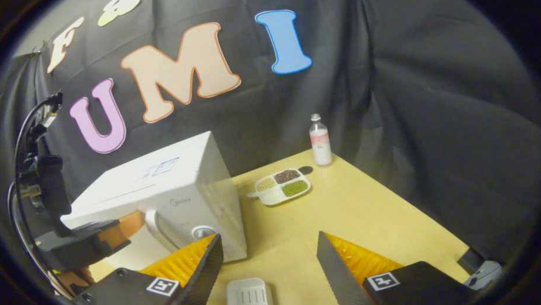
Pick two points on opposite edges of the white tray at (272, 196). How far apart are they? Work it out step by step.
Real size ≈ 17.8 cm
Edges: (251, 197), (305, 177)
Apparent size = √((305 − 251)² + (197 − 177)²) = 58 px
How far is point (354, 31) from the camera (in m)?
0.544
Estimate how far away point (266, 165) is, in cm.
72.0
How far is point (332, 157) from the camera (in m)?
0.637
